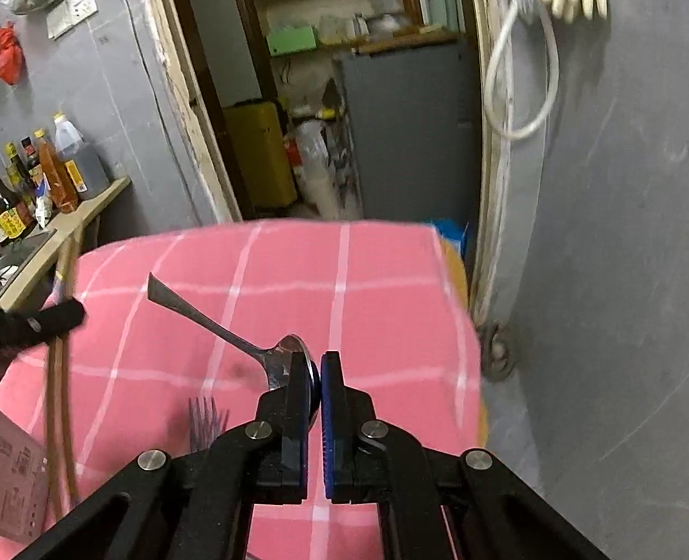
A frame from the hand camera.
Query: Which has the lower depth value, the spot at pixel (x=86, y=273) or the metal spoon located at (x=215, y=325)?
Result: Of the two, the spot at pixel (x=86, y=273) and the metal spoon located at (x=215, y=325), the one nearest the camera is the metal spoon located at (x=215, y=325).
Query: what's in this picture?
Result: A gripper holding a metal spoon over a table with a pink checked cloth, with bottles on a shelf to the left and a doorway into a cluttered room behind.
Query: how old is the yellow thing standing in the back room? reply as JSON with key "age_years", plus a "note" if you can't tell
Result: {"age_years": null, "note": "can't tell its age from a photo"}
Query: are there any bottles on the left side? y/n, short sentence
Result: Yes, there are several bottles on the left.
